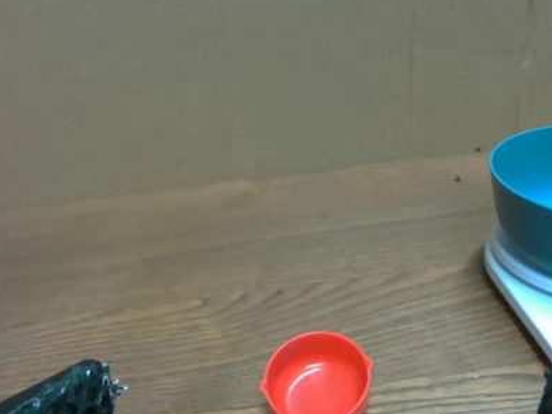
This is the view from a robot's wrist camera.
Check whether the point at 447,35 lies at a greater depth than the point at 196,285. Yes
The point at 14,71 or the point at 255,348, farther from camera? The point at 14,71
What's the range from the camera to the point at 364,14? 531 millimetres
